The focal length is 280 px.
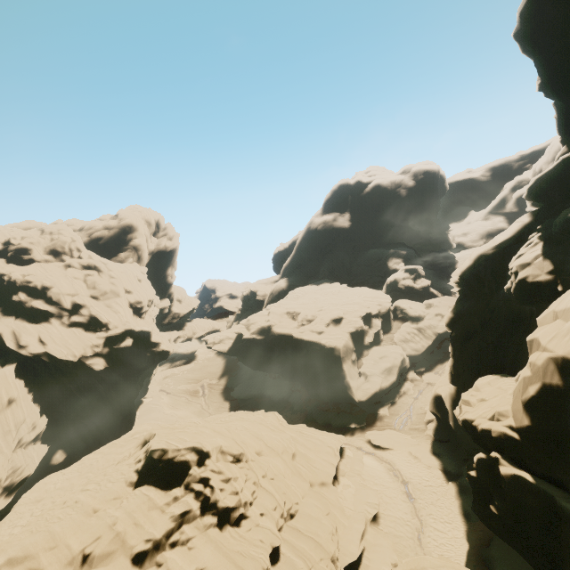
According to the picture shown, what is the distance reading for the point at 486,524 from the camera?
50.0 feet

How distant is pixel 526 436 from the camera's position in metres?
13.7

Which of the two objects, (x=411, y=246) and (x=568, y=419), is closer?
(x=568, y=419)

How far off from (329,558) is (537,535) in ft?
37.9

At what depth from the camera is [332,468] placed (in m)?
25.2

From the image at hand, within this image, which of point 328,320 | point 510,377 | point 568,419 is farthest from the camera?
point 328,320

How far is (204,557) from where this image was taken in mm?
14031

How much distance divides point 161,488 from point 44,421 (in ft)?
110

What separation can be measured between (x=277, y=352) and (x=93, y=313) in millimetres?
31818

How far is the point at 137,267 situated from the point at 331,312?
161ft

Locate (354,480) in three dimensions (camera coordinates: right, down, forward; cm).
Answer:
(636, 1778, 2592)

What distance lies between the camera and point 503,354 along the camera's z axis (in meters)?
21.6

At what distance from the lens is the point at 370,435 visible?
34.6m

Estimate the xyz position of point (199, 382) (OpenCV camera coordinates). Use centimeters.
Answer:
(-2218, 2543, 7431)

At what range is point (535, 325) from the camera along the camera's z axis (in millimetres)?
19453

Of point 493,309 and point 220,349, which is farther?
point 220,349

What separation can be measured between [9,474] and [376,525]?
40115 millimetres

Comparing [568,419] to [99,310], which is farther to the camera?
[99,310]

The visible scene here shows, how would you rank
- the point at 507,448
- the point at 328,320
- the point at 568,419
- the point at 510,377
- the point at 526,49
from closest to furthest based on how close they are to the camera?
the point at 568,419 → the point at 507,448 → the point at 510,377 → the point at 526,49 → the point at 328,320

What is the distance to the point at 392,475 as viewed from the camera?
90.1ft

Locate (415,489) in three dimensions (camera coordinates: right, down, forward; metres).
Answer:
(11.67, 18.29, 25.50)

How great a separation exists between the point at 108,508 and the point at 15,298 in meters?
47.1

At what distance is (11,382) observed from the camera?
116ft
